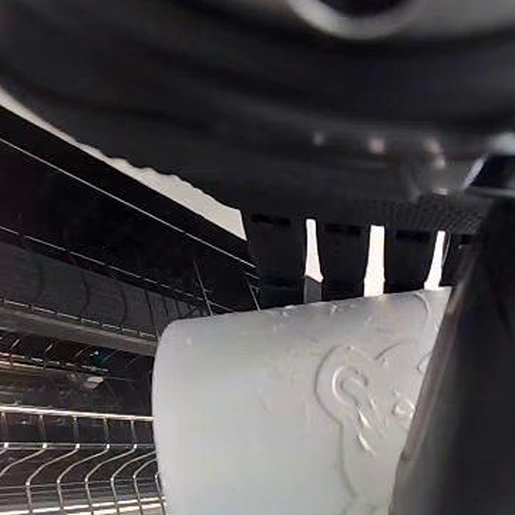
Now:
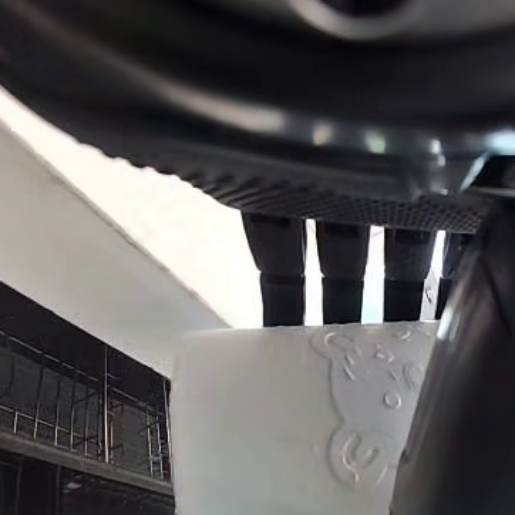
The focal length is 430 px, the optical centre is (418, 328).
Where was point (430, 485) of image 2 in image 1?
on the gripper
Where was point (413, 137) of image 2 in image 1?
on the gripper
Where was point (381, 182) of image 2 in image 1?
on the gripper
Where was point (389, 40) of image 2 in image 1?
on the gripper
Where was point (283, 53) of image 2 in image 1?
on the gripper
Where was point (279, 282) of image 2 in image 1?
on the gripper
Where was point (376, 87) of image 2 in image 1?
on the gripper
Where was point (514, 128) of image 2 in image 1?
on the gripper
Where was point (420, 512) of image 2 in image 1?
on the gripper
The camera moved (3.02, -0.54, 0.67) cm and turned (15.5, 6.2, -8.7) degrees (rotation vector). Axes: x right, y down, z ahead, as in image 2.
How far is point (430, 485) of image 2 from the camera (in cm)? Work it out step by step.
In image 1: it moves with the camera, so can't triangulate
Estimated depth: about 6.6 cm
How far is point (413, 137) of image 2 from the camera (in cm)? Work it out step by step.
In image 1: it moves with the camera, so can't triangulate
Estimated depth: about 5.0 cm
